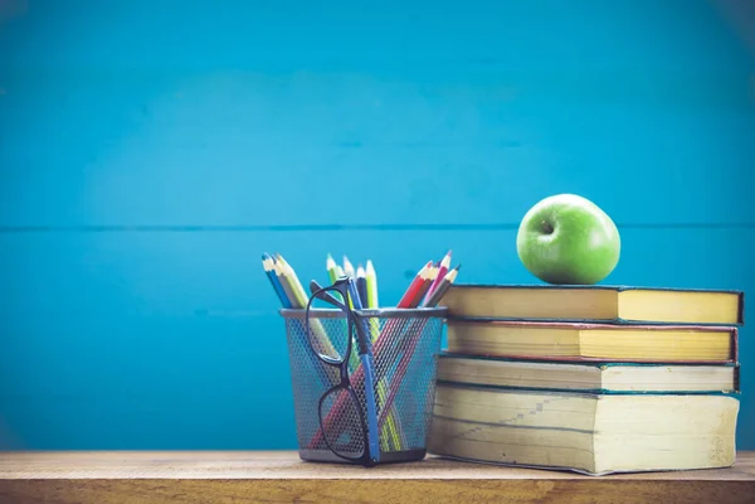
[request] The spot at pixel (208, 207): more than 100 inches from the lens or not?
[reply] nope
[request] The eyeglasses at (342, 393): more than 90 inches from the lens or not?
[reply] nope
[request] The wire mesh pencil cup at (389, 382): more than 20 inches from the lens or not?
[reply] yep
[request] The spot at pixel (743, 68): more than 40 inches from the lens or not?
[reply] yep
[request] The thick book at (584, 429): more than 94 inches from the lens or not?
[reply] nope
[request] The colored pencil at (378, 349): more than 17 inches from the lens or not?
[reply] yep
